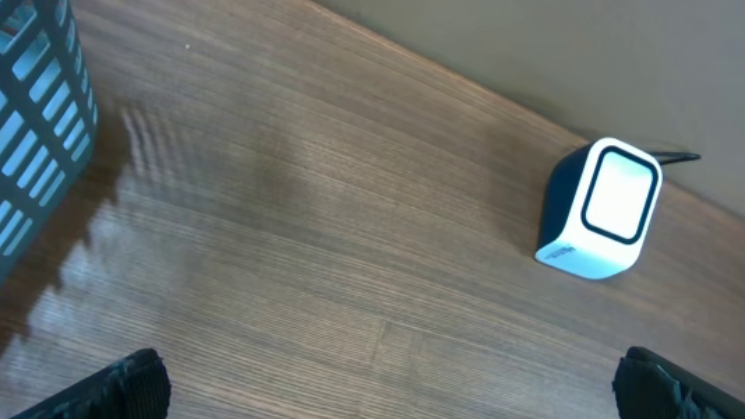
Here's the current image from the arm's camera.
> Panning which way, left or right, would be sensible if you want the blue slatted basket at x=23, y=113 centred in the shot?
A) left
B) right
A)
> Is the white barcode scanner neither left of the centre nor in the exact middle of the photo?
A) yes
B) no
A)
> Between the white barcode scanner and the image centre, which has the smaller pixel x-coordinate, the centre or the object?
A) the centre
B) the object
A)
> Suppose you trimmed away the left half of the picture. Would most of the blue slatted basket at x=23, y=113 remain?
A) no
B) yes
A)
